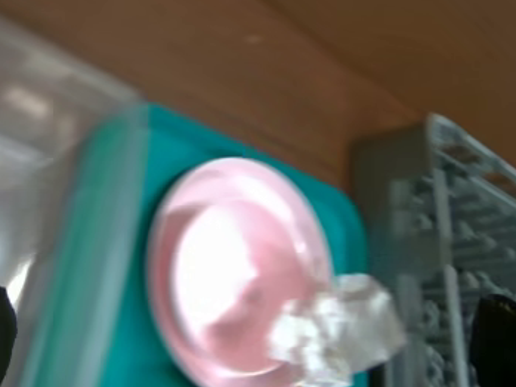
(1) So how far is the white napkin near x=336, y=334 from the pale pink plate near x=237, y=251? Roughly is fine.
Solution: 0.10 metres
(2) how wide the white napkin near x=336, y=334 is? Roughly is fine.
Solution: 0.09 metres
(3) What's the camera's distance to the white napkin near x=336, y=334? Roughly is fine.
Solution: 0.34 metres
